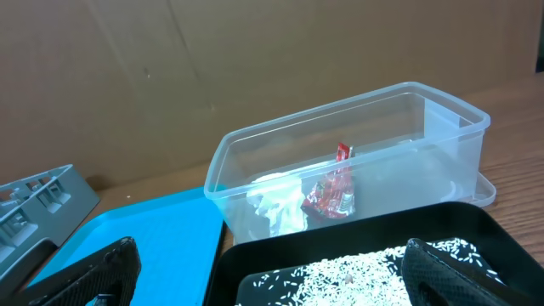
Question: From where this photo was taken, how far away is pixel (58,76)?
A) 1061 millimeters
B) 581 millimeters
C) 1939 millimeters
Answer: B)

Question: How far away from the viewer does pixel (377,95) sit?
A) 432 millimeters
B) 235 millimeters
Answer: A)

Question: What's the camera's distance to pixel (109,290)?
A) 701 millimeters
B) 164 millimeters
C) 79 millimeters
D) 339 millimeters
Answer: C)

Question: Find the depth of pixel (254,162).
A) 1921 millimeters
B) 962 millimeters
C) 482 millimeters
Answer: C)

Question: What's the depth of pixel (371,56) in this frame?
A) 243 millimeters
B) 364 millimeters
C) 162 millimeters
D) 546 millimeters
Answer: D)

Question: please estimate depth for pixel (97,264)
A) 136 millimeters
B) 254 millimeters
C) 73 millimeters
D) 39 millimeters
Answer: C)

